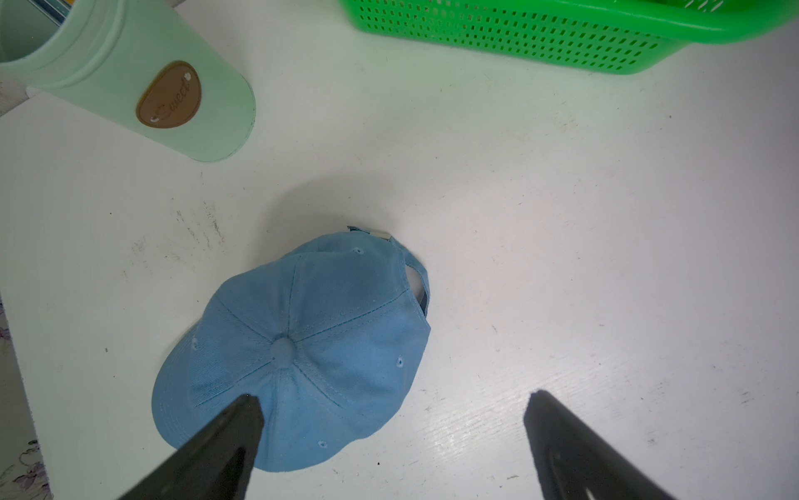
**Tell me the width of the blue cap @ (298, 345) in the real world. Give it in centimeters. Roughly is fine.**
13 centimeters wide.

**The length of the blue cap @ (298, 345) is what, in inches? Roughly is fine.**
It comes to about 11 inches.

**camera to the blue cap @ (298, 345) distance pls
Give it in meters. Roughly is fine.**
I'd estimate 0.17 meters.

